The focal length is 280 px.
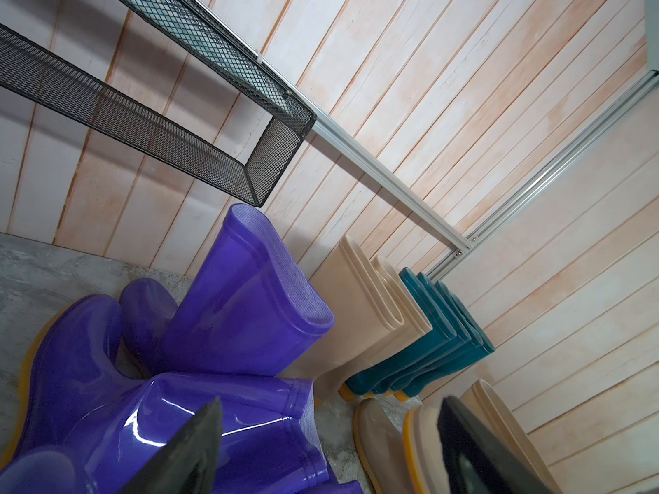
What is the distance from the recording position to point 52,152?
36.3cm

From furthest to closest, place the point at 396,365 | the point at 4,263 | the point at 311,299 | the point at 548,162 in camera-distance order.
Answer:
the point at 548,162, the point at 396,365, the point at 4,263, the point at 311,299

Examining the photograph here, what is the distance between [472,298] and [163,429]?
835 mm

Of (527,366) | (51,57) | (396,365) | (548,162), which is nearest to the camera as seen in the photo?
(51,57)

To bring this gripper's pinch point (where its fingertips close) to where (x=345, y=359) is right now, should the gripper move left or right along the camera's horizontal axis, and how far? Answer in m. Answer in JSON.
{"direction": "right", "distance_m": 0.024}

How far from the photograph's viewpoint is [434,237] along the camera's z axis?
31.84 inches

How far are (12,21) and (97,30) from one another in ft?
0.23

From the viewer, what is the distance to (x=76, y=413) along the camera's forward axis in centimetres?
22.9

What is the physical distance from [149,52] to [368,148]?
1.198 feet

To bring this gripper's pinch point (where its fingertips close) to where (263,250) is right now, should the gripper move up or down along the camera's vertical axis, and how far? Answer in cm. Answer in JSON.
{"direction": "up", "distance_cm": 4.9}

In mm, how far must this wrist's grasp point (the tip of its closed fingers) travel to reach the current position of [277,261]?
183

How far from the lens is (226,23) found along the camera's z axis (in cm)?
35.8

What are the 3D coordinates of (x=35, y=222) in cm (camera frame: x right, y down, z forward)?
(-42.4, -3.3, 40.1)

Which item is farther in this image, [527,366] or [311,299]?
[527,366]

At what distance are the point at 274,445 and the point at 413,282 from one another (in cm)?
38.7

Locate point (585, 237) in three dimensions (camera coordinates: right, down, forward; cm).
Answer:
(64.6, -2.2, 69.3)

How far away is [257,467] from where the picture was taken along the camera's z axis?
0.783 feet

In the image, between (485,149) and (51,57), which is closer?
(51,57)

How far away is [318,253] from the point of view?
0.68 meters

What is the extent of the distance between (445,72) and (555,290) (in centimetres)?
58.3

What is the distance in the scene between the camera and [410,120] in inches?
21.55

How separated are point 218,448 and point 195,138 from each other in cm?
40.5

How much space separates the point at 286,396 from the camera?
0.848 ft

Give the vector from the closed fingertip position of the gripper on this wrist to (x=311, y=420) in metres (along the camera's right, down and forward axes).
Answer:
(-0.020, 0.118, 0.193)

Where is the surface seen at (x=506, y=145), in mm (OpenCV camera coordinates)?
(436, -234, 684)

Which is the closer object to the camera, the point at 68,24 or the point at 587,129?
the point at 68,24

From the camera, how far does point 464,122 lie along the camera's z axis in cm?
59.8
